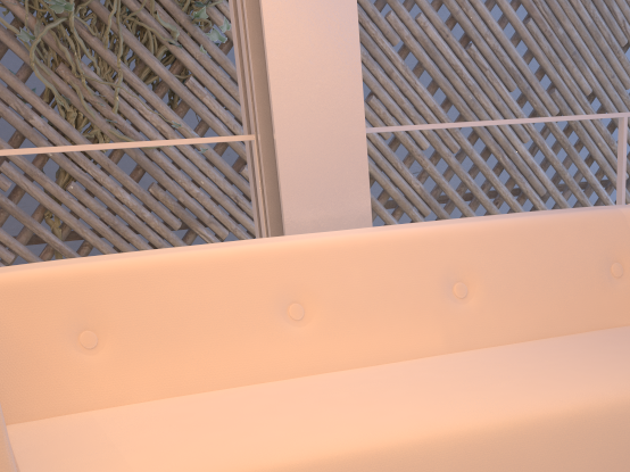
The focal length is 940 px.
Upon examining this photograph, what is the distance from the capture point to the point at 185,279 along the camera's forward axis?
3.67 feet

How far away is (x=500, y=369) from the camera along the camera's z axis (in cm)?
102

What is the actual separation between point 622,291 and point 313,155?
0.53 meters

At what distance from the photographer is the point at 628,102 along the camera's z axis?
394 centimetres

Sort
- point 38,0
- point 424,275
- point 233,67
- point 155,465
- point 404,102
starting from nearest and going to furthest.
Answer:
point 155,465 → point 424,275 → point 38,0 → point 233,67 → point 404,102

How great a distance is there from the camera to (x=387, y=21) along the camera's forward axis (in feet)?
11.4

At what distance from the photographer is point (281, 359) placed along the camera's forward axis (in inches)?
44.2

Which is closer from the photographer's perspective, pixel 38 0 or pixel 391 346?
pixel 391 346

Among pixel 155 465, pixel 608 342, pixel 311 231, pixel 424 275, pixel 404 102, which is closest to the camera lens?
pixel 155 465

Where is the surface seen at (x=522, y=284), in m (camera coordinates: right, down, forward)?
(0.27, 0.06, 1.25)

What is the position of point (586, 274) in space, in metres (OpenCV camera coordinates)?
(0.36, 0.05, 1.29)

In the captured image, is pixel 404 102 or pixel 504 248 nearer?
pixel 504 248

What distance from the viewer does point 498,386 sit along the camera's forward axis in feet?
3.09

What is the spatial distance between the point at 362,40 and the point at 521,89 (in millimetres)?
672

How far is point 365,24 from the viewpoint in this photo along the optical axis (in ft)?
11.2

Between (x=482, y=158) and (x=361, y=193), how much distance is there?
6.95 feet

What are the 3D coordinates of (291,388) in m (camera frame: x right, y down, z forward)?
(-0.03, 0.16, 1.01)

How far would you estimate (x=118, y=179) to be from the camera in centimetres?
305

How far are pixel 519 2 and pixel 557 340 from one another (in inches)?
109

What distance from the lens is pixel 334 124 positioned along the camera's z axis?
158 cm

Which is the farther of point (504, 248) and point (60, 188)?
point (60, 188)

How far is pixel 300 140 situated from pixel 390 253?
0.40 meters

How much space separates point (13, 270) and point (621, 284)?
0.77 metres
